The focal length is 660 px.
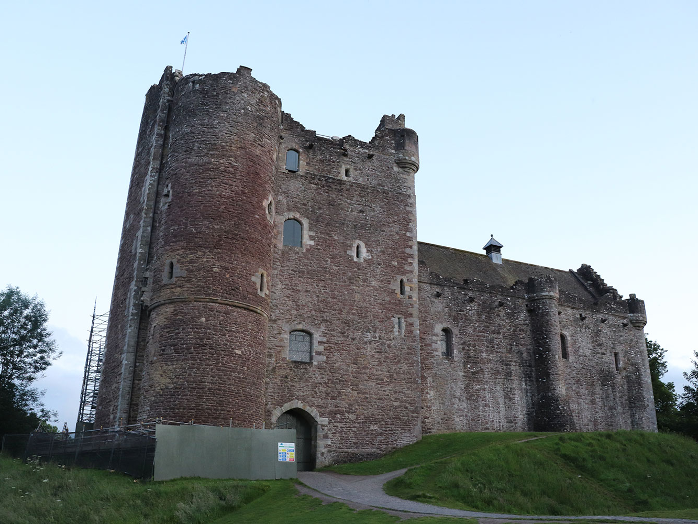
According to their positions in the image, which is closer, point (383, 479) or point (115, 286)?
point (383, 479)

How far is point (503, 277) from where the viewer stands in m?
37.4

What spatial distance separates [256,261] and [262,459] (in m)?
7.46

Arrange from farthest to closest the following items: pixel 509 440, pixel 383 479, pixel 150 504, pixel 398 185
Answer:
pixel 398 185 > pixel 509 440 > pixel 383 479 > pixel 150 504

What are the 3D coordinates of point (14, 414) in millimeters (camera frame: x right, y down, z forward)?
(-16301, 7413, 32415)

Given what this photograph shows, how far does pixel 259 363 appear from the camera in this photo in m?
23.9

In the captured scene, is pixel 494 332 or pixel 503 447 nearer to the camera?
pixel 503 447

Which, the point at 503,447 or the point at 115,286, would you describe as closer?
the point at 503,447

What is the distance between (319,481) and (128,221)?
15.1 metres

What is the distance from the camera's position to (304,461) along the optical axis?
83.4 ft

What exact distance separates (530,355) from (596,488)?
1192cm

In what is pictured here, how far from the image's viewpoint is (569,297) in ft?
119

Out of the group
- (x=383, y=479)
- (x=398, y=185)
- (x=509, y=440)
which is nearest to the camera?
(x=383, y=479)

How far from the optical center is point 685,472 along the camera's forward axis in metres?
24.6

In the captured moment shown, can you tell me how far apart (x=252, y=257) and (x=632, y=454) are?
16321 millimetres

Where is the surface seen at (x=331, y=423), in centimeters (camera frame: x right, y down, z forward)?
(-67, 631, 2582)

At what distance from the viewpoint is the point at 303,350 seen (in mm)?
26544

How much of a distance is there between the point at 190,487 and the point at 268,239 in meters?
10.9

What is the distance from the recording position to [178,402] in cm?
2169

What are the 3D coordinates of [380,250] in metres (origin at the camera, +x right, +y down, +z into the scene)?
(1.44, -0.51, 29.51)

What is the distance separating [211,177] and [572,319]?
2158 cm

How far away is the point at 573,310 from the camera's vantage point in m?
36.1

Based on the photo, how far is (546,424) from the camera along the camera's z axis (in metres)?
31.3
